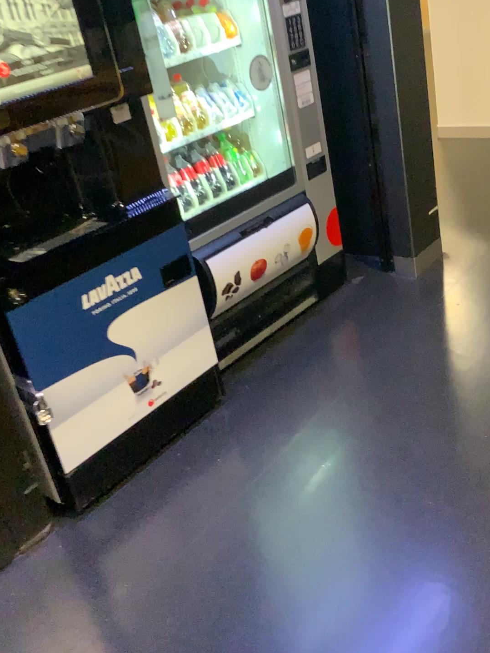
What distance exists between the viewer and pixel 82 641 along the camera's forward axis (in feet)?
5.80

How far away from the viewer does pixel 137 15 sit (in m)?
2.04

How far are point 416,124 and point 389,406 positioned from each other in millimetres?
1248

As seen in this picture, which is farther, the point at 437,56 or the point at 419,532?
the point at 437,56

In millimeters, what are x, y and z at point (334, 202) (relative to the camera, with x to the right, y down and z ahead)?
(385, -533, 3059)

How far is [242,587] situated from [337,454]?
53cm

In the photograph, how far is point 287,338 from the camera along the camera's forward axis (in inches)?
114

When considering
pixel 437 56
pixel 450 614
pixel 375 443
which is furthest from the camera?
pixel 437 56

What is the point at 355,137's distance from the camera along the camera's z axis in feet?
10.2

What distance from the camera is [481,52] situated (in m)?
4.47

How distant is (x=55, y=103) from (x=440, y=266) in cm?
191

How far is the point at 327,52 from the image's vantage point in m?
2.99

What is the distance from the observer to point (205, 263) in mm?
2416

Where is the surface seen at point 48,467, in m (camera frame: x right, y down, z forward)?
(-0.54, 0.39, 2.06)

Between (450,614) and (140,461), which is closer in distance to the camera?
(450,614)

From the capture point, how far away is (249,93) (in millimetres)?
2780

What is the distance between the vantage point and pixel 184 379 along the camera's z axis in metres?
2.37

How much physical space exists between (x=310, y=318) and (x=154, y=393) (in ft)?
3.14

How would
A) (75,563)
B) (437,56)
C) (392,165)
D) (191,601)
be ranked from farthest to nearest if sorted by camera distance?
(437,56) > (392,165) > (75,563) > (191,601)

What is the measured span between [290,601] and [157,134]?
1509 millimetres

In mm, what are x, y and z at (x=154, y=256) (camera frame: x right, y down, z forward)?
(-275, -211, 2184)

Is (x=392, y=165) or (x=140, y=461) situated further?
(x=392, y=165)

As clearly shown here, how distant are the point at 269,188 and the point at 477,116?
2.67 metres
